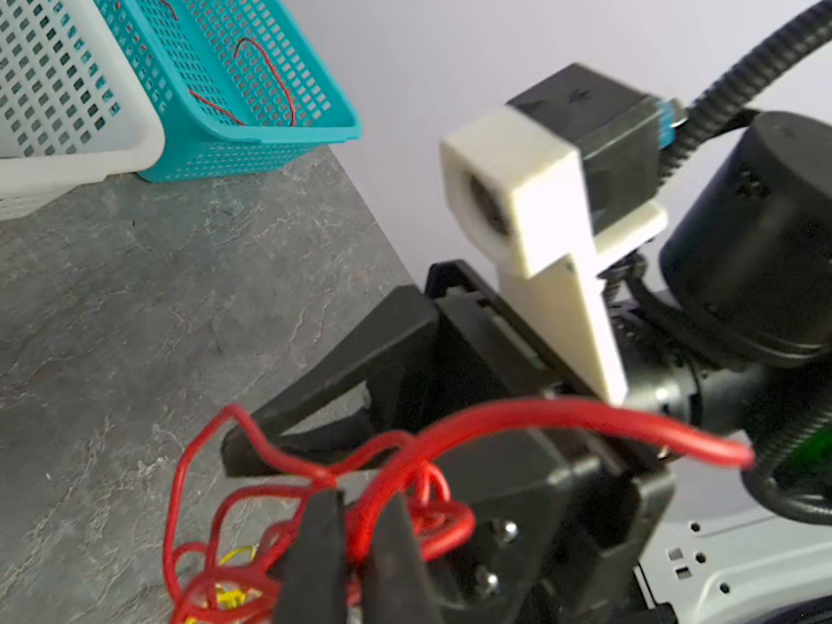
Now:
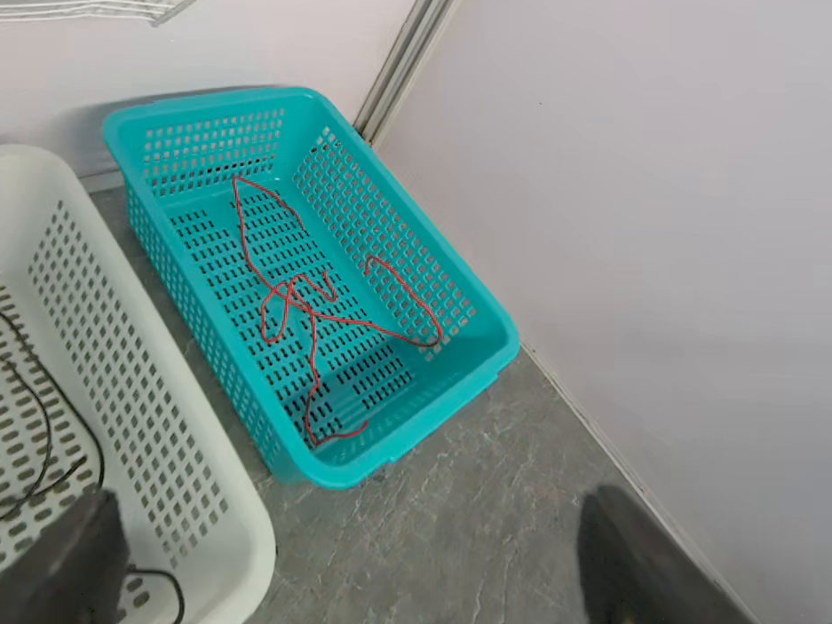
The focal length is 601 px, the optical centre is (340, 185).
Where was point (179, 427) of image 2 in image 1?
[74, 46]
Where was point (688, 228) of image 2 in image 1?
[497, 91]
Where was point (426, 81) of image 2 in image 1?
out of view
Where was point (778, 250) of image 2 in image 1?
hidden
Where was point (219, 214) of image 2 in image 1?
out of view
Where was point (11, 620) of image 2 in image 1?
on the gripper
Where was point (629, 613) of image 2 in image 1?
on the gripper
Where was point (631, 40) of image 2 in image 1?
out of view
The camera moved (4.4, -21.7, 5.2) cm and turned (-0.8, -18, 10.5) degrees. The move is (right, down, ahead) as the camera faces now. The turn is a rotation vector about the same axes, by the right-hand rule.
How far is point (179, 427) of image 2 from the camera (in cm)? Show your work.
Match in image 1: (74, 46)
Lens distortion: small, but non-square pixels can throw off triangulation
Estimated depth ≈ 38.6 cm
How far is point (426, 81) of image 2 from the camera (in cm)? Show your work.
Match in image 1: out of view, so can't triangulate
Estimated depth ≈ 80.7 cm
